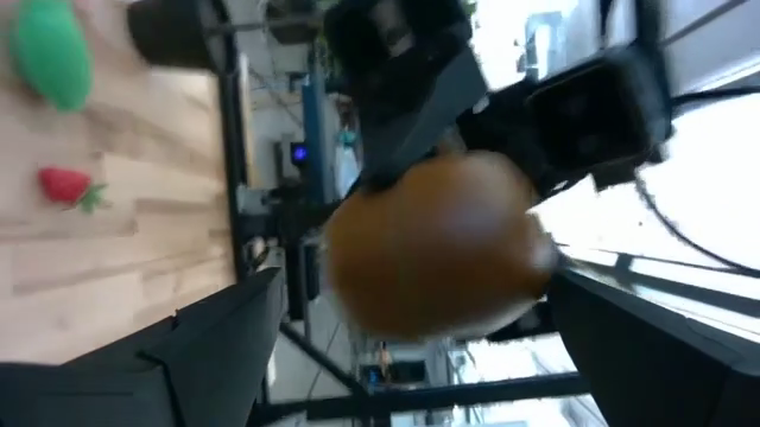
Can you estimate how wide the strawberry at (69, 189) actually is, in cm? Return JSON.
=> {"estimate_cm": 2.9}
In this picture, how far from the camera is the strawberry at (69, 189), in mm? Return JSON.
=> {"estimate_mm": 330}
